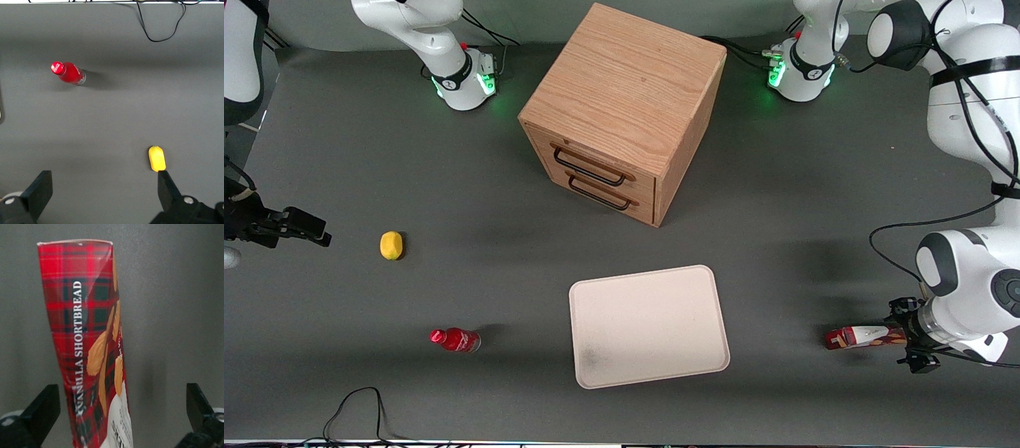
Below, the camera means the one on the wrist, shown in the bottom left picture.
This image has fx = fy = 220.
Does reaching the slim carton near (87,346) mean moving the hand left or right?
Left.
